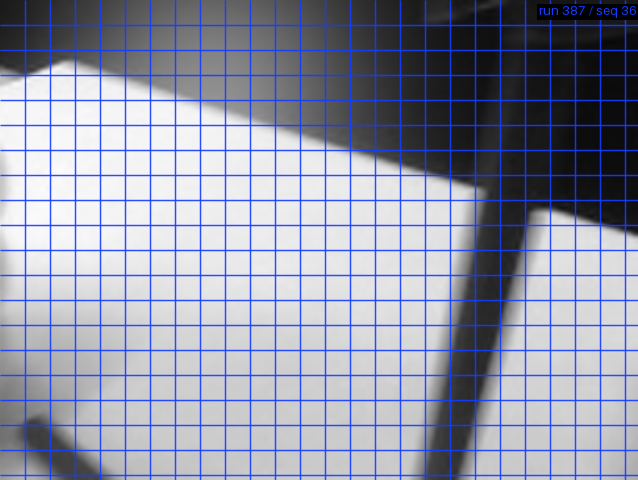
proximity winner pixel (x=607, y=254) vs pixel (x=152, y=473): Pixel (x=152, y=473).
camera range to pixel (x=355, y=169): 52cm.
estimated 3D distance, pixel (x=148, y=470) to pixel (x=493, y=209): 21cm.
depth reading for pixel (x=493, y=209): 11cm.
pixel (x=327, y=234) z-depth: 45cm.
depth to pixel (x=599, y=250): 47cm.
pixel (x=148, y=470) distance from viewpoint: 28cm.
